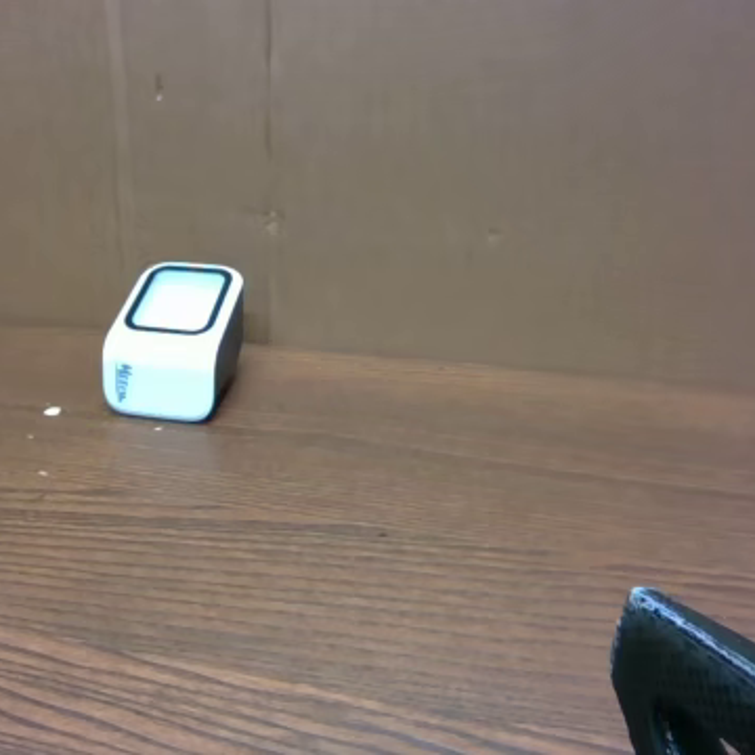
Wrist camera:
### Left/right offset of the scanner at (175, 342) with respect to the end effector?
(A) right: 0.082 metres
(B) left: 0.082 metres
B

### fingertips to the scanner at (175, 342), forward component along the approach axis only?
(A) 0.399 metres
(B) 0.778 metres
A

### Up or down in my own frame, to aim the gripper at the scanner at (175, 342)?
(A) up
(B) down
B

